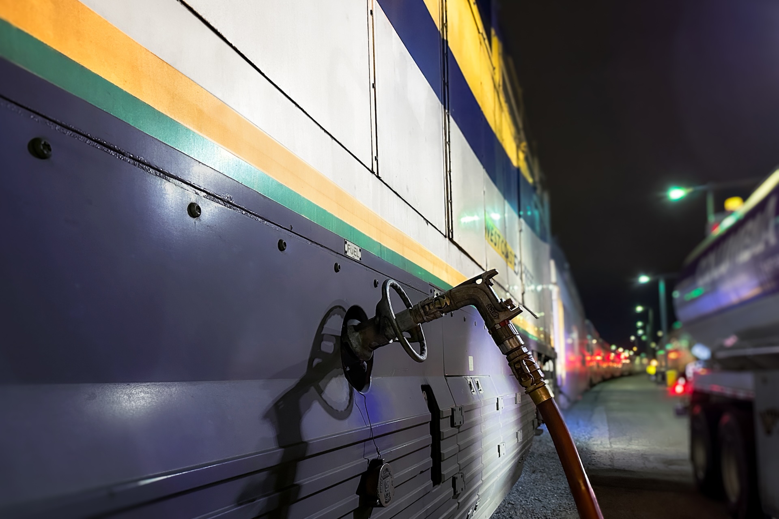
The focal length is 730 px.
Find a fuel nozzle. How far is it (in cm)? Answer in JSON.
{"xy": [494, 324], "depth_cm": 235.0}
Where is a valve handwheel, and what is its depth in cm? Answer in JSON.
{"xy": [393, 324], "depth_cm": 211.6}
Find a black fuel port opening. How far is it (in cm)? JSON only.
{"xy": [349, 357], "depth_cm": 232.5}
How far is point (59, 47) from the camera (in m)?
1.45
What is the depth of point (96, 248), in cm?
146.1
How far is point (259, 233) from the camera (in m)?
1.85
